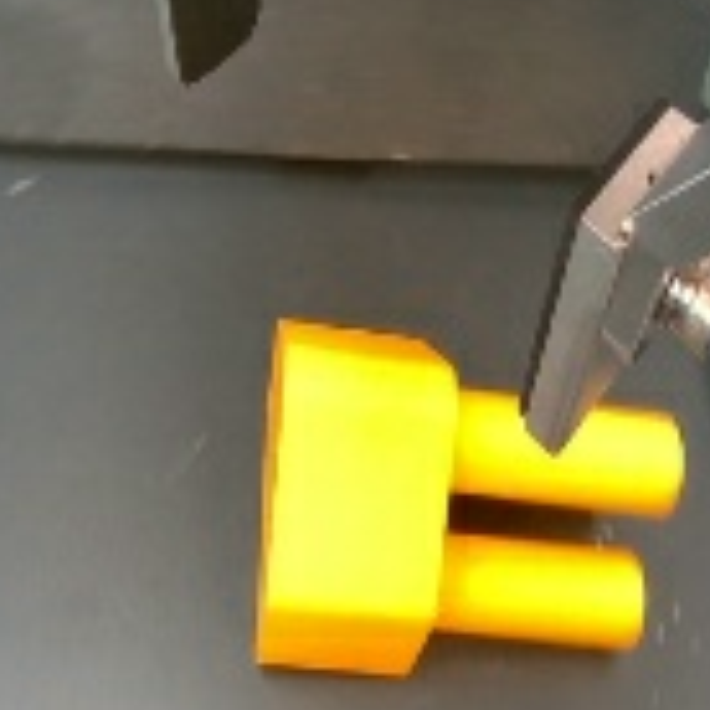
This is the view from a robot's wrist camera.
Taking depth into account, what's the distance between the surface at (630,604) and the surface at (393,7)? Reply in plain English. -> They're about 0.169 metres apart.
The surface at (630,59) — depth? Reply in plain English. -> 0.292 metres or so.
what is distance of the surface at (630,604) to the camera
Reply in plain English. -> Maybe 0.211 metres.
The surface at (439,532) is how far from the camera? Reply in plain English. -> 0.188 metres, roughly.
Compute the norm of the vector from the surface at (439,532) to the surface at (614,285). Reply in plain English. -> Best guess: 0.092 metres.
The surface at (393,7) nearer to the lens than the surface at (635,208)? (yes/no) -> no
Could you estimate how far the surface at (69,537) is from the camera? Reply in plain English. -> The camera is 0.226 metres from the surface at (69,537).
